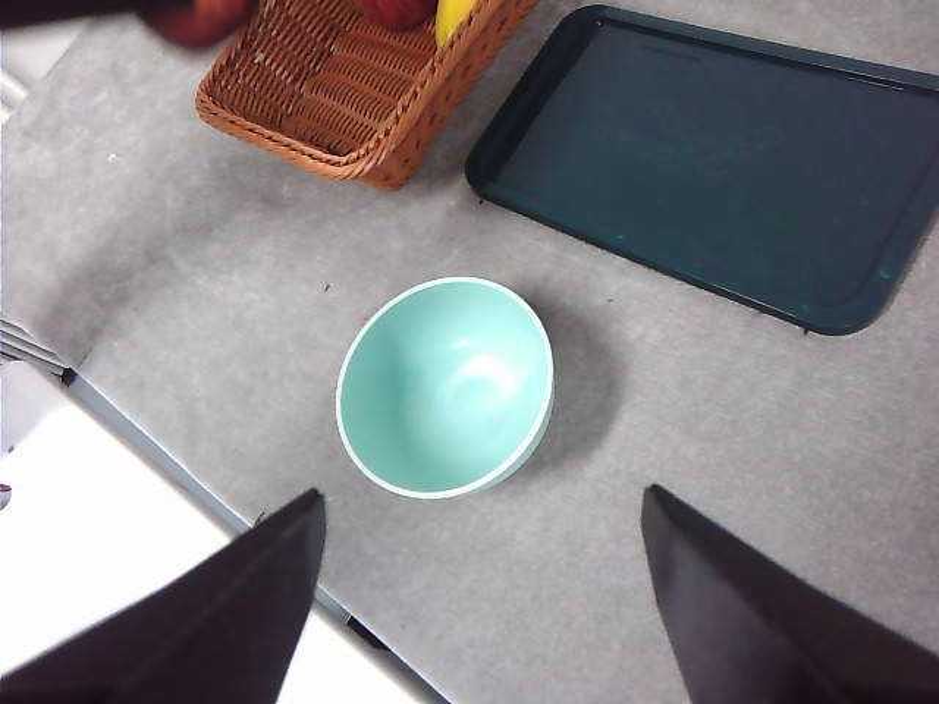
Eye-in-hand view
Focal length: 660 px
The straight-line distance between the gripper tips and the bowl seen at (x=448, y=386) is 27.5 cm.
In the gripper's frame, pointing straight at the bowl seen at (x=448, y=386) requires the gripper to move down.
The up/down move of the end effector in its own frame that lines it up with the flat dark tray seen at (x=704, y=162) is 3.4 cm up.
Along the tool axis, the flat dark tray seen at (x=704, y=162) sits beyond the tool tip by 30.2 cm.
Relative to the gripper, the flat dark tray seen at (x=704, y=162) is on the right.
